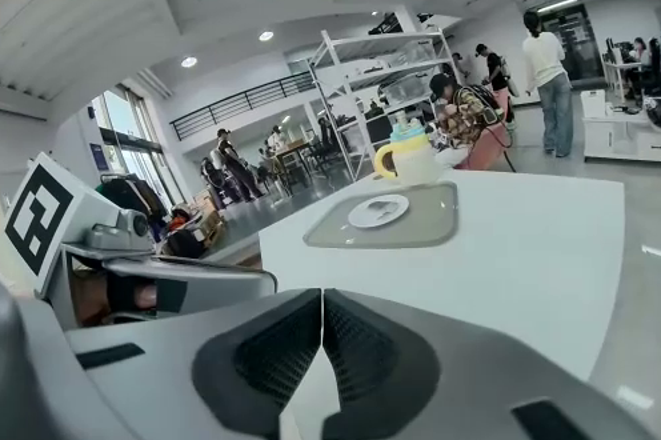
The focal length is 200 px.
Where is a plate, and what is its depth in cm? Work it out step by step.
Position in the image: (379, 211)
Edge pixels: (348, 220), (408, 203)
Size in pixels = √((408 - 348)² + (220 - 203)²) = 62 px
Actual size ≈ 15.2 cm
Depth = focal length × actual size / size in pixels = 200 × 15.2 / 62 = 49.0 cm
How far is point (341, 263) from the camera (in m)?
0.362
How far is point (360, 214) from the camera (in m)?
0.506
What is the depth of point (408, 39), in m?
2.110
